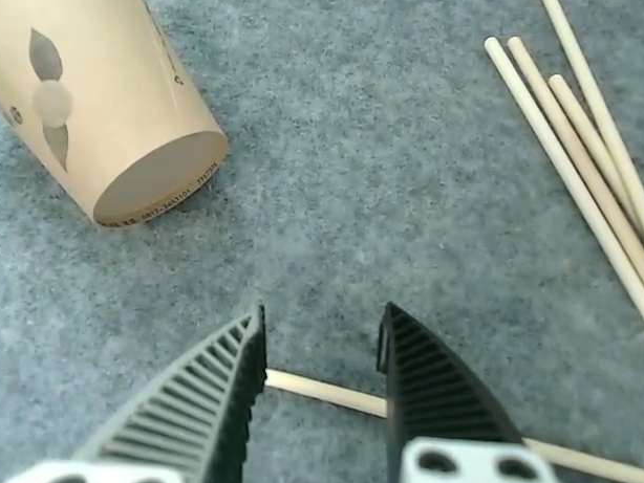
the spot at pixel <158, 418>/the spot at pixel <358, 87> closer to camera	the spot at pixel <158, 418>
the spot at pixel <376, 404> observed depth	166 mm
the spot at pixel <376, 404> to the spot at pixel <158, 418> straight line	96 mm
